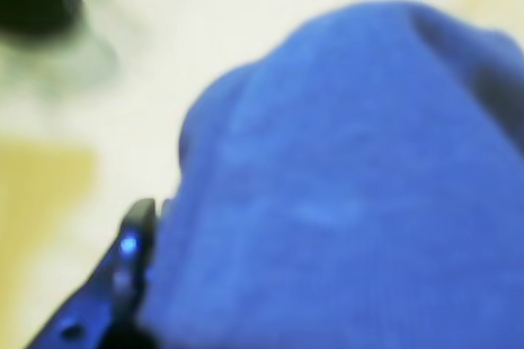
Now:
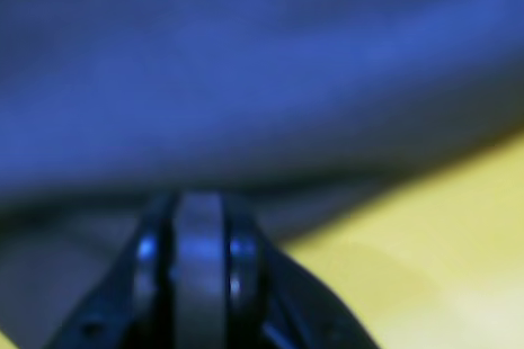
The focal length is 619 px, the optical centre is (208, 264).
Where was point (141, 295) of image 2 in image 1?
on the gripper
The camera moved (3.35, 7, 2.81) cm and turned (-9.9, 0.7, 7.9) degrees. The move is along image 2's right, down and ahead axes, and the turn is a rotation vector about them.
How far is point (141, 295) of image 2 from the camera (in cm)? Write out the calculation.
Match in image 1: it moves with the camera, so can't triangulate
Depth by eye: about 9.1 cm
